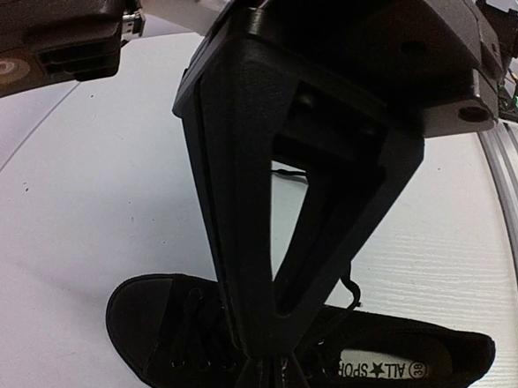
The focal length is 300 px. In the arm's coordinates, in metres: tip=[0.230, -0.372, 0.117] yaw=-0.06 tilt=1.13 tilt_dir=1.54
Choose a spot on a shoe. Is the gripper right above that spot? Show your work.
Shoe: pixel (377, 368)
Where the gripper would land: (275, 358)
Gap right in the image ≈ 0.060 m
Gap up in the image ≈ 0.007 m (measured parallel to the ground, though from here the point appears below the landing spot)
Image right, in the arm's axes = (cos(yaw), sin(yaw)) = (cos(-0.06), sin(-0.06)) = (0.998, -0.060)
Image up, in the arm's axes = (-sin(yaw), cos(yaw)) = (0.060, 0.998)
Move = gap right * image right + gap up * image up = 0.060 * (0.998, -0.060) + 0.007 * (0.060, 0.998) = (0.060, 0.003) m
New position = tip + move = (0.230, -0.372) + (0.060, 0.003) = (0.290, -0.369) m
Length of the move = sqrt(0.060^2 + 0.003^2) = 0.060 m
Lined up (within 0.02 m)? 0.060 >= 0.02, so no
